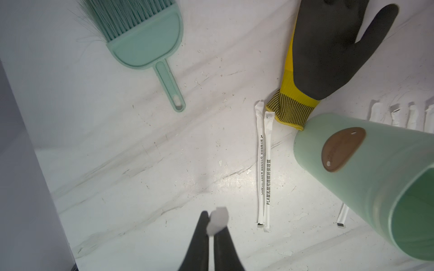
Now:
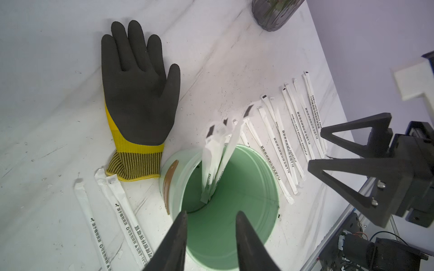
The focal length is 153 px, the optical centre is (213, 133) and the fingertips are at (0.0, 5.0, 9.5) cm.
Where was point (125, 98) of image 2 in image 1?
[310, 39]
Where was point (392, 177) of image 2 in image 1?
out of view
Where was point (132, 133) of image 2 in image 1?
[302, 79]
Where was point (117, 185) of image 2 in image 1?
[270, 122]
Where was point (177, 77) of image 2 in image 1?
[388, 23]
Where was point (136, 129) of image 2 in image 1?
[307, 76]
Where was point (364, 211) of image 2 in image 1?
out of view
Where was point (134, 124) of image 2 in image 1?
[308, 71]
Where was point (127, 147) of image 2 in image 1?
[290, 91]
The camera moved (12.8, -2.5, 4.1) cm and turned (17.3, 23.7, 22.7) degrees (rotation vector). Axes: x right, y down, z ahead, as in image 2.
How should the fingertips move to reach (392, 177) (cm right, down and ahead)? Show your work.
In image 1: out of view, so can't triangulate
Depth ≈ 13.3 cm
Right of the camera ≈ 15.6 cm
Down from the camera ≈ 3.6 cm
From the fingertips = (right, down, depth) - fingertips = (15.6, 3.6, 13.3) - (0.0, 5.0, 9.5) = (15.6, -1.4, 3.8) cm
Is that point where the fingertips would close? no
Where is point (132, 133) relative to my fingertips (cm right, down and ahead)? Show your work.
In image 1: (302, 79)
Lens distortion: small
With the camera's turn undone = (302, 79) rotated by (-17.3, -23.7, -22.7) degrees = (214, 116)
Parallax in x = 214 - 132 = 82 px
Pixels from centre = 214 - 213 = 1 px
Depth = (focal length · move right - pixels from centre · move ahead) / parallax = (153 · 12.8 - 1 · 4.1) / 82 = (1958.4 - 4.1) / 82 = 1954.3 / 82 = 23.8 cm
Right of the camera = (x - centre x) · depth / focal length = (132 - 213) · 23.8 / 153 = -12.6 cm
Down from the camera = (y - centre y) · depth / focal length = (133 - 133) · 23.8 / 153 = 0.0 cm
From the fingertips = (right, down, depth) - fingertips = (-12.6, 0.0, 23.8) - (0.0, 5.0, 9.5) = (-12.6, -5.0, 14.3) cm
Is that point where the fingertips would close? no
